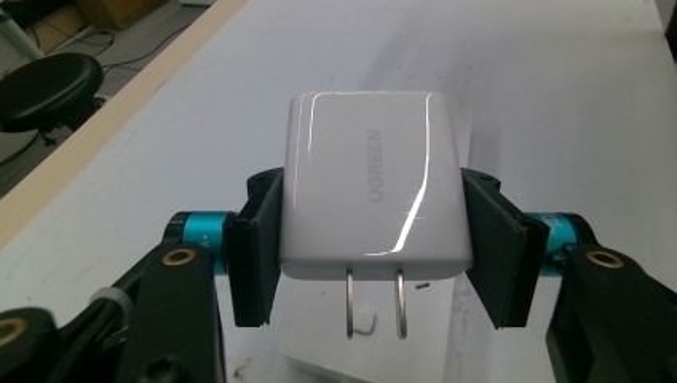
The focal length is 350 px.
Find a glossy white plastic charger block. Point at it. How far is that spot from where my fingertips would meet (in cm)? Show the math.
Where the fingertips would meet: at (370, 211), depth ≈ 11.2 cm
Glossy white plastic charger block: at (374, 219), depth ≈ 9.0 cm
Ahead = object depth − fingertip depth = 9.0 − 11.2 = -2.2 cm
Right of the fingertips ≈ -0.1 cm
Down from the fingertips ≈ 0.1 cm
Total distance = √(ahead² + right² + down²) = √((-2.2)² + (-0.1)² + 0.1²) = 2.2 cm
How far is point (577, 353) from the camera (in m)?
0.066
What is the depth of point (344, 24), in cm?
43.7
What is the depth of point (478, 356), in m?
0.185
